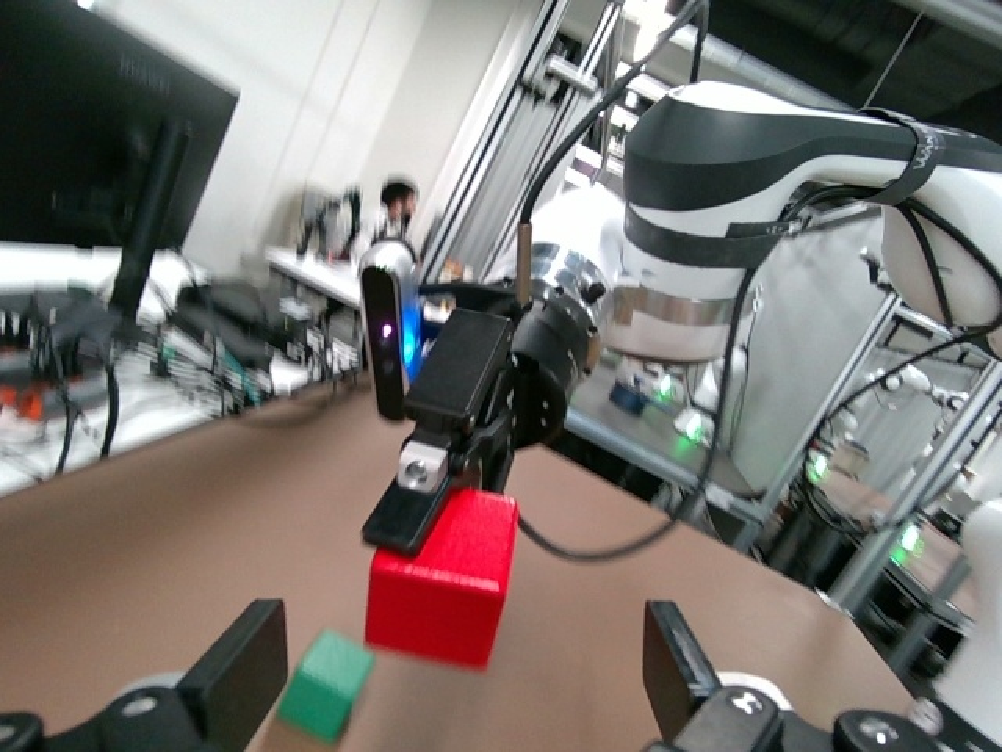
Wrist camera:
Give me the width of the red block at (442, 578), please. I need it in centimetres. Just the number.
6.2

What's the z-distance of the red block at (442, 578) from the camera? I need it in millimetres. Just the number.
265

